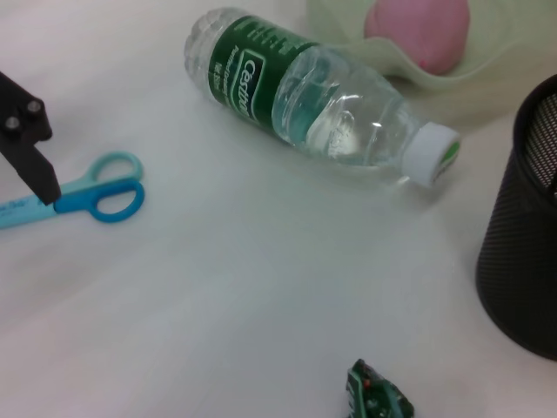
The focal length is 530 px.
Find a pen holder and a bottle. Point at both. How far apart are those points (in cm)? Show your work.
Pen holder: at (517, 263), depth ≈ 20.8 cm
Bottle: at (316, 97), depth ≈ 28.6 cm
Gap in the image plane ≈ 11.0 cm
Depth gap = 28.6 - 20.8 = 7.8 cm
Straight-line distance = sqrt(gap in the image plane^2 + depth gap^2) = sqrt(11.0^2 + 7.8^2) = 13.5 cm
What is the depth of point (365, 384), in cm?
21.9
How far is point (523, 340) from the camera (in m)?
0.241
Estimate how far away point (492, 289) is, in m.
0.244
